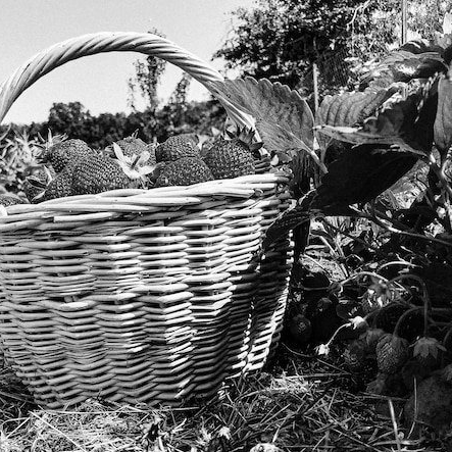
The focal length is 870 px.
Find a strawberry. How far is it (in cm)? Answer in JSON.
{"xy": [98, 174], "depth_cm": 66.3}
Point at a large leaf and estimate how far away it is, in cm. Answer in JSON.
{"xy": [347, 185], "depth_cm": 58.6}
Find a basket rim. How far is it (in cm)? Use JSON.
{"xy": [126, 204], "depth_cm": 60.1}
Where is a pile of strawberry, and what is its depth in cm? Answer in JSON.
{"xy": [134, 164], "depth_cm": 73.4}
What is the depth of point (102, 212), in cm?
60.1
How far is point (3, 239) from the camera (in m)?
0.63
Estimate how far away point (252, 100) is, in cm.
61.2
